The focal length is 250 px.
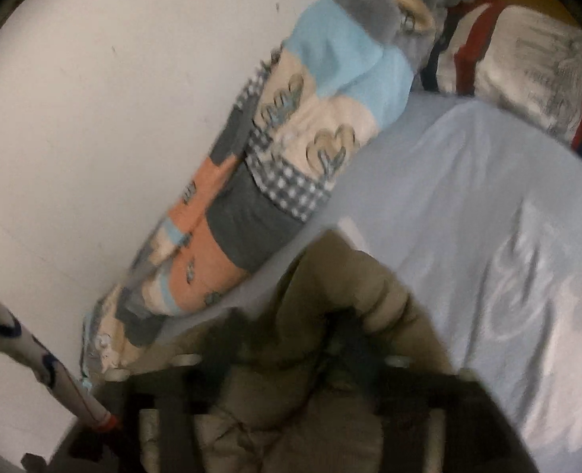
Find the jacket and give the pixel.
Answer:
(335, 292)

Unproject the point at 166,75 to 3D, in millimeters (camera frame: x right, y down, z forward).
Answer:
(-391, -519, 579)

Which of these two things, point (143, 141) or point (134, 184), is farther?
point (134, 184)

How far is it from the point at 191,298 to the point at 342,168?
1.140 feet

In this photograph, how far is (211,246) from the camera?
397 millimetres

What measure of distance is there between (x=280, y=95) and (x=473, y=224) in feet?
1.173

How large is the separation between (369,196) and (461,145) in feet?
0.505

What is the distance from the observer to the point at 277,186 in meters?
0.349

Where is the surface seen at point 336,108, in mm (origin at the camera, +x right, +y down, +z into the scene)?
(65, -182, 308)

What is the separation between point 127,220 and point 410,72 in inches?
40.48

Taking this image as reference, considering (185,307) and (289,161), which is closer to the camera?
(289,161)

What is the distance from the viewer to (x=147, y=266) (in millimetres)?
487

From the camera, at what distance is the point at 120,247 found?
891 mm

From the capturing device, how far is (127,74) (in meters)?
0.528

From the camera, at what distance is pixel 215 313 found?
41.3 cm

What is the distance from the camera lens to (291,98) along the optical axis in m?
0.362

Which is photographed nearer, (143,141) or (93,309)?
(143,141)

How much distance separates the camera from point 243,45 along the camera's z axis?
582mm
